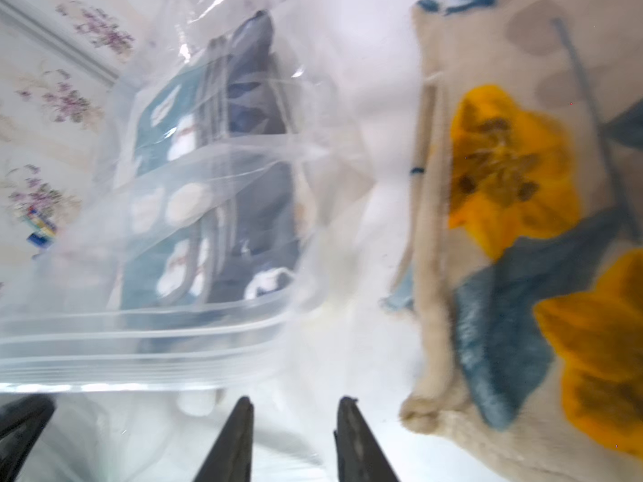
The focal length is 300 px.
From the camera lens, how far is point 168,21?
21.80 inches

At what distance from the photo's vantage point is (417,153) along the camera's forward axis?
0.912 feet

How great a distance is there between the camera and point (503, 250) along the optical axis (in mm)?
185

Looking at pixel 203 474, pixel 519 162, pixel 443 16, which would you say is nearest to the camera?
pixel 203 474

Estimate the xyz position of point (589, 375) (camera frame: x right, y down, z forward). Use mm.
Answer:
(120, 57, 153)

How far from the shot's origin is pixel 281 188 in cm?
28.1

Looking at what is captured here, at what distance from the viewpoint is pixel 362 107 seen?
0.328 m

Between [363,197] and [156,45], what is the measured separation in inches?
24.03

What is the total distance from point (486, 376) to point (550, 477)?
0.054 metres

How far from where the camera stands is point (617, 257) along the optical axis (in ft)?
0.536

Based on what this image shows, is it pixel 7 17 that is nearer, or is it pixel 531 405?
pixel 531 405

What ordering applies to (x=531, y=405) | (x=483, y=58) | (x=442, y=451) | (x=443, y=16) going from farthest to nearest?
1. (x=443, y=16)
2. (x=483, y=58)
3. (x=442, y=451)
4. (x=531, y=405)

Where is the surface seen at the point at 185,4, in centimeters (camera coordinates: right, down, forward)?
(-24.7, -39.8, 52.0)

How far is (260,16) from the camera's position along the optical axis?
14.92 inches

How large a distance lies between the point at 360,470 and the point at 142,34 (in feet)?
2.692

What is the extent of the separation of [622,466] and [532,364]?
0.044m

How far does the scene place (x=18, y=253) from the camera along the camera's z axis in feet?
1.830

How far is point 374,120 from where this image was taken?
0.315 m

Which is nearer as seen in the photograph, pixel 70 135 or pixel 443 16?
pixel 443 16

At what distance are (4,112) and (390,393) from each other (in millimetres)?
834

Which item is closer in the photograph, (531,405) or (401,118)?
(531,405)

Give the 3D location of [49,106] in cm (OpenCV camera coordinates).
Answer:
(-60.4, -28.0, 60.5)

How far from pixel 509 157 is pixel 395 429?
0.196 m
